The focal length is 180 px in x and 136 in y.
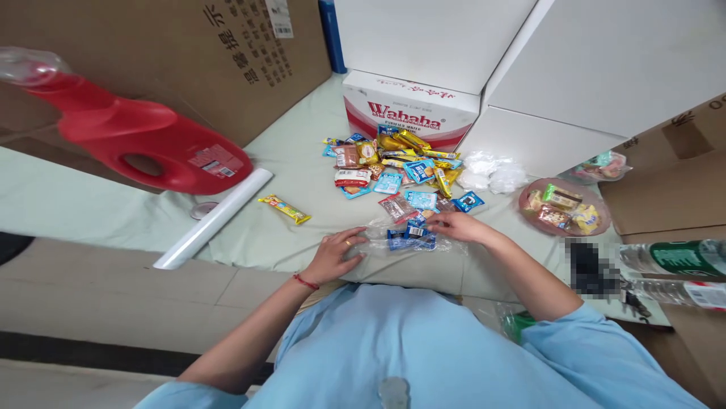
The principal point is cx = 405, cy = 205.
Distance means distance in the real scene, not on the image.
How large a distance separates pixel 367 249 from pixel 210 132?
0.436 m

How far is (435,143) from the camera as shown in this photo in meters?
0.542

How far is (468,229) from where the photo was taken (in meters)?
0.334

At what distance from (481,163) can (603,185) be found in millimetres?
500

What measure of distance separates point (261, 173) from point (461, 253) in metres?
0.552

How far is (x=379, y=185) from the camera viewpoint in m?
0.498

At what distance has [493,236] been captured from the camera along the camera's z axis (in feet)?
1.050

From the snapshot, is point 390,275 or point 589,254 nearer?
point 390,275

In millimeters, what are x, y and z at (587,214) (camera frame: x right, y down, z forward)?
(454, 31, 446)

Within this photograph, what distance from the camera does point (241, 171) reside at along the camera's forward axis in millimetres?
440

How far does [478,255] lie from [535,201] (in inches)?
10.70

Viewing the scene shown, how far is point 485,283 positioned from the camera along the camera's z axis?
41.4 cm

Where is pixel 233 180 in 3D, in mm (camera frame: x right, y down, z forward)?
(-417, -77, 437)

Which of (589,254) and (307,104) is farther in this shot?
(307,104)

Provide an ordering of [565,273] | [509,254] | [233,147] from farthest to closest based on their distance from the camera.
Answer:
[565,273] > [233,147] > [509,254]

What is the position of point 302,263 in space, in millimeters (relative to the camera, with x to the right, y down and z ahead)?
(-224, 170, 393)

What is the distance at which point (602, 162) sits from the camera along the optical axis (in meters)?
0.510

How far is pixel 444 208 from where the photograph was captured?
47.9 cm

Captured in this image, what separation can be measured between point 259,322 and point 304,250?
0.168m

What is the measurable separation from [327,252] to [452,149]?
504mm

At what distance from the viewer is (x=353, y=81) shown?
0.414 metres

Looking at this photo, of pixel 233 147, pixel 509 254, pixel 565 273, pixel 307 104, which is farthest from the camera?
pixel 307 104
